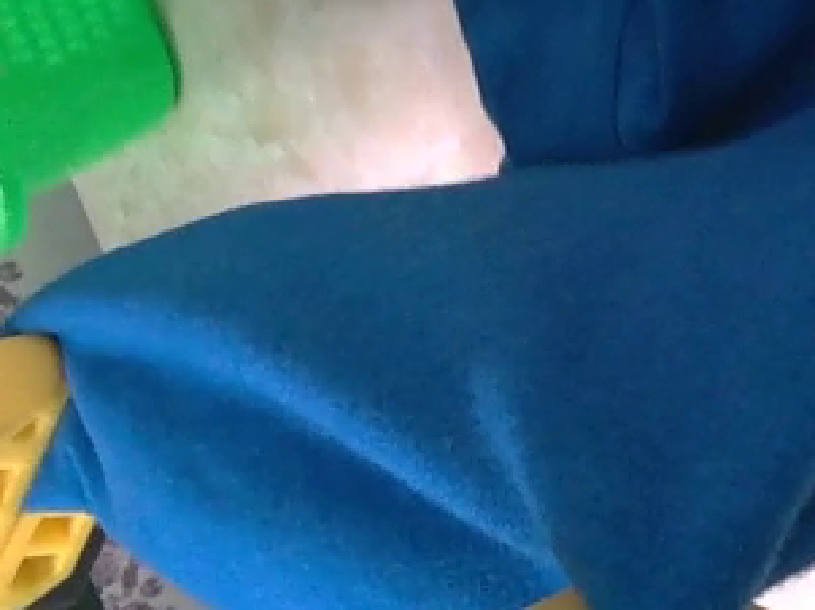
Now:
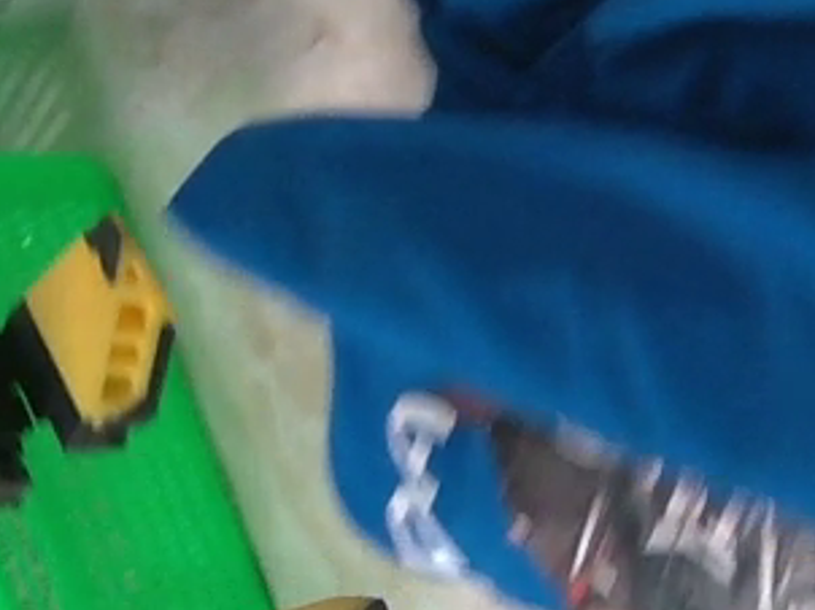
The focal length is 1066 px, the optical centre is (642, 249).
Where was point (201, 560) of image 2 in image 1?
out of view
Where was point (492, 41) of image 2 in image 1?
out of view
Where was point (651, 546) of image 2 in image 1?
out of view
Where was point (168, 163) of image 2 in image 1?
out of view
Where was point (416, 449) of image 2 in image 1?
out of view
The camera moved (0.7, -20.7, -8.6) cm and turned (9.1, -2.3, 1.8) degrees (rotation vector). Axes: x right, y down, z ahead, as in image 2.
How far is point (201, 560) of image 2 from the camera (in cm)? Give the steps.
Match in image 1: out of view, so can't triangulate
Depth ≈ 56.7 cm
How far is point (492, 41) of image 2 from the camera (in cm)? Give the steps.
Match in image 1: out of view, so can't triangulate
Depth ≈ 29.3 cm
